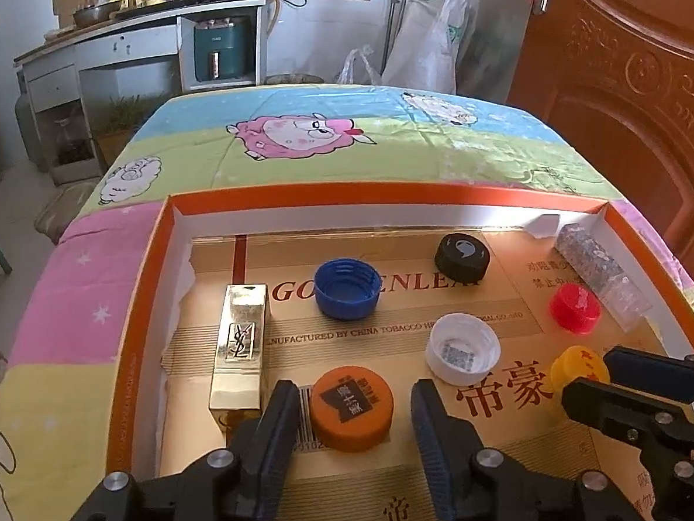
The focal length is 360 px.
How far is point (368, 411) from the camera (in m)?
0.116
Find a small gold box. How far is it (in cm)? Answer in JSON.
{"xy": [236, 393], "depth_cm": 11.2}
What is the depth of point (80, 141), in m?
1.238
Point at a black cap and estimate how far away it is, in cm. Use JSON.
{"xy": [463, 259], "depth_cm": 18.3}
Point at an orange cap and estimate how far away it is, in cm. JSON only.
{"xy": [349, 401], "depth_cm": 11.9}
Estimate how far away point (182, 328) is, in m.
0.146
